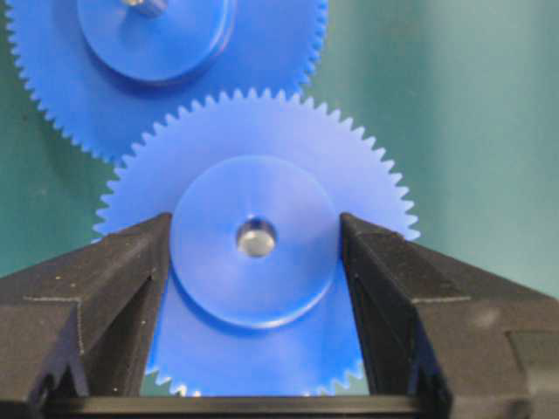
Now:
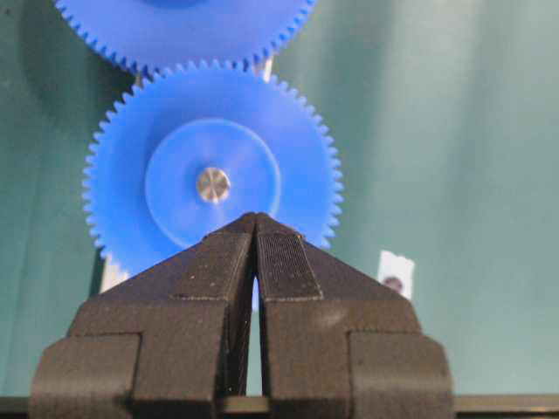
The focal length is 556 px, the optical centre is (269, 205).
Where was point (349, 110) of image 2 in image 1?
[367, 63]
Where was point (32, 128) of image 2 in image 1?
[16, 185]
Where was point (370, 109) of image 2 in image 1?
[393, 54]
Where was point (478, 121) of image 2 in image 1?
[538, 29]
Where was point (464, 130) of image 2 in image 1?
[521, 47]
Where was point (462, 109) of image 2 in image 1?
[514, 18]
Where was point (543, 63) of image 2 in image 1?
out of view
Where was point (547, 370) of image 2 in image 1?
out of view
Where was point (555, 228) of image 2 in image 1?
out of view
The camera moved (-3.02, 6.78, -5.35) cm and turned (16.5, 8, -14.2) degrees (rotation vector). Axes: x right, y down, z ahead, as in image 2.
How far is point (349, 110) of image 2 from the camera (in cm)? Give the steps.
In image 1: (367, 63)
Lens distortion: small
With the camera's turn undone = (367, 63) rotated by (-16.5, -8, 14.2) degrees = (298, 243)
Disparity in y = 243 - 110 = 133 px
Pixels from centre = 243 - 205 = 38 px
Depth = (focal length * move down - pixels from centre * move ahead) / disparity = (556 * 6.78 - 38 * (-5.35)) / 133 = (3769.68 - (-203.3)) / 133 = 3972.98 / 133 = 29.9 cm
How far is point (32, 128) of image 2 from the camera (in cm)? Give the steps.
In image 1: (16, 185)
Lens distortion: small
With the camera's turn undone = (16, 185) rotated by (-16.5, -8, 14.2) degrees = (-96, 272)
Disparity in y = 272 - 128 = 144 px
Pixels from centre = 272 - 205 = 67 px
Depth = (focal length * move down - pixels from centre * move ahead) / disparity = (556 * 6.78 - 67 * (-5.35)) / 144 = (3769.68 - (-358.45)) / 144 = 4128.13 / 144 = 28.7 cm
